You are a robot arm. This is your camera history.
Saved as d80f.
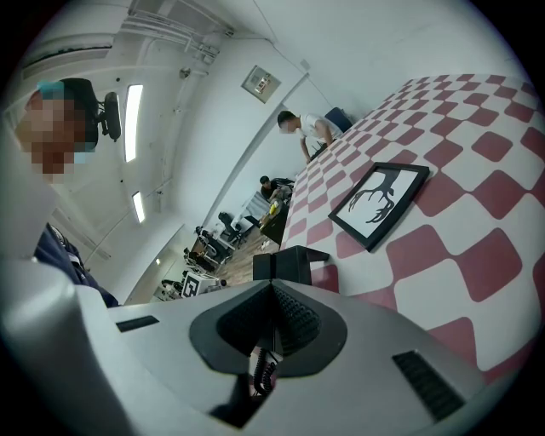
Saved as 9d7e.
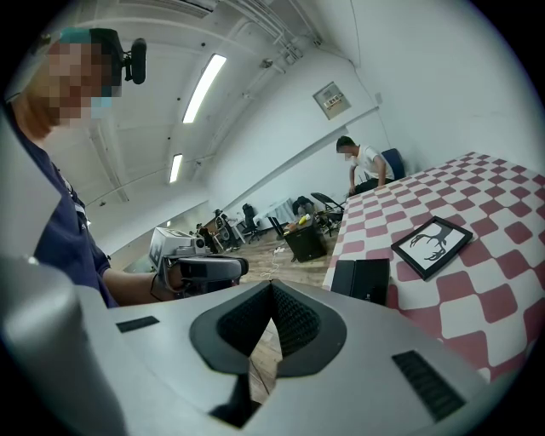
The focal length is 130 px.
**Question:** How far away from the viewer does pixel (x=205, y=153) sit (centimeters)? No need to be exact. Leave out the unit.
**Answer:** 341

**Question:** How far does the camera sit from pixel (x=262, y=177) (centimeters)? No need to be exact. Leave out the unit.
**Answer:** 322

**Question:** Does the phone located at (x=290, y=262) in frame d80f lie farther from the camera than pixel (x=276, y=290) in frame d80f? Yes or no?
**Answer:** yes

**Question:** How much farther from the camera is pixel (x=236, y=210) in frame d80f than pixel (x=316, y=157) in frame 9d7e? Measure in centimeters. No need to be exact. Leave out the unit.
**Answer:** 134

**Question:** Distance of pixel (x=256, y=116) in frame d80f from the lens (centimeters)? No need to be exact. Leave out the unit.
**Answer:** 198

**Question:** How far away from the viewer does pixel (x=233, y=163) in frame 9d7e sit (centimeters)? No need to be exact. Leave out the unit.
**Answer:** 348

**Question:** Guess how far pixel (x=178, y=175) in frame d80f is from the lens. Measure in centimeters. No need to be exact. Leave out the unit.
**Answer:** 318

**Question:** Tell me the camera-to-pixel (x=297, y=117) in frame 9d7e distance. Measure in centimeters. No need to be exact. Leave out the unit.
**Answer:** 210

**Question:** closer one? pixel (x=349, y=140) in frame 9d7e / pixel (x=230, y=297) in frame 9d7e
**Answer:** pixel (x=230, y=297) in frame 9d7e

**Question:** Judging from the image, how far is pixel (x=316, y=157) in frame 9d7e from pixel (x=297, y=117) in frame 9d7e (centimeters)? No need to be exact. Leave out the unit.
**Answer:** 87

